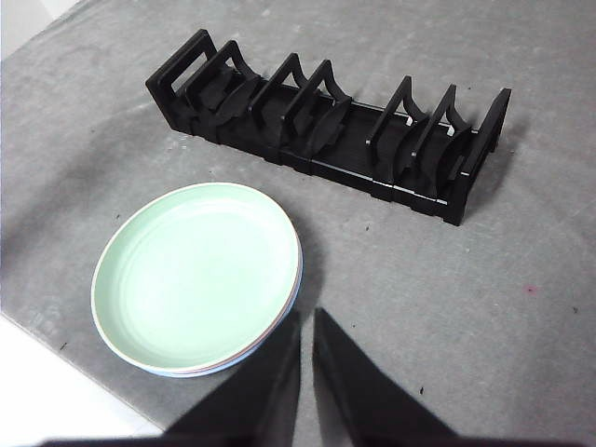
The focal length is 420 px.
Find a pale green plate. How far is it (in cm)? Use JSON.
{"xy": [197, 277], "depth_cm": 43.0}
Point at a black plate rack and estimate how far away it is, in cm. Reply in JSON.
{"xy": [416, 160], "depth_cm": 39.6}
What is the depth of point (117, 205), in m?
0.521
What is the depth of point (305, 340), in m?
0.383
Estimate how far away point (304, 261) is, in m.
0.430
